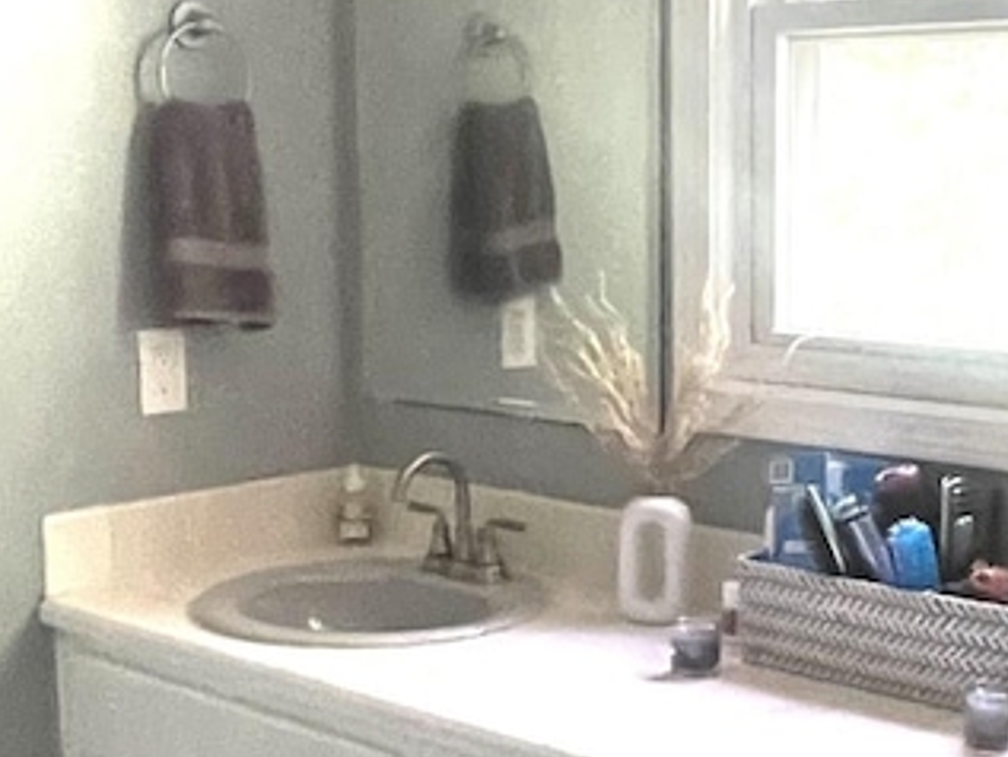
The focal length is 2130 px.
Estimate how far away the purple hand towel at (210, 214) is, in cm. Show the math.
Edges: (197, 101), (220, 329)
Actual size ~ 32.2 cm
Size in pixels = sqrt((220 - 197)**2 + (329 - 101)**2) = 229 px
Depth = focal length * actual size / size in pixels = 2130 * 32.2 / 229 = 299.5 cm
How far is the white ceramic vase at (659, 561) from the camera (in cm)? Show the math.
Edges: (658, 495), (647, 626)
Actual size ~ 16.9 cm
Size in pixels = sqrt((658 - 647)**2 + (626 - 495)**2) = 131 px
Depth = focal length * actual size / size in pixels = 2130 * 16.9 / 131 = 274.8 cm
